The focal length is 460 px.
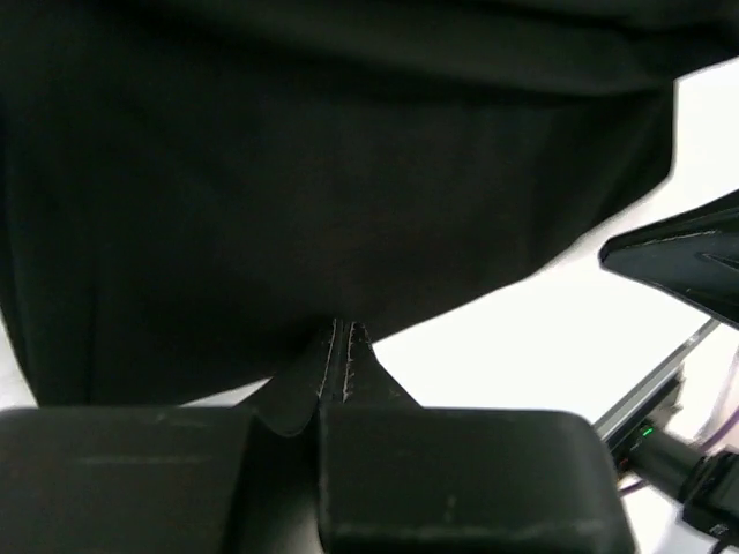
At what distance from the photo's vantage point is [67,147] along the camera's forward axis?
0.11m

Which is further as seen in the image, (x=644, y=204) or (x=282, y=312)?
(x=644, y=204)

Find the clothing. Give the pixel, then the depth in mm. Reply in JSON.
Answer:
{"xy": [288, 172], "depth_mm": 144}

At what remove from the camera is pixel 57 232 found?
0.11 meters

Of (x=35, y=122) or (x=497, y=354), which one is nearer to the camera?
(x=35, y=122)

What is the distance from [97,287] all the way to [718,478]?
514 mm

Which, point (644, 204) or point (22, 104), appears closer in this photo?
point (22, 104)

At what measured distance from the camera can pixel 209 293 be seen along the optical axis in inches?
5.58

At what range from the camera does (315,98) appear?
14.0 centimetres

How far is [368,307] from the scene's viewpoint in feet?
0.60

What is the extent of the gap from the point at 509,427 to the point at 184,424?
0.02 metres

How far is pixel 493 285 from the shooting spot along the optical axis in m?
0.23

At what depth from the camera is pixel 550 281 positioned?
10.49 inches

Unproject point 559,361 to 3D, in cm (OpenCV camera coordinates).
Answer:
(14.0, 5.7, 31.7)

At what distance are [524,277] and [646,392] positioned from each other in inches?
12.95

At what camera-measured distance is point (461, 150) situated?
18.3 centimetres

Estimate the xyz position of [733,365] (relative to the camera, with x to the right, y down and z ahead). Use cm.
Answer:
(55.4, 12.5, 66.5)

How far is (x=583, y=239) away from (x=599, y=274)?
4.7 centimetres
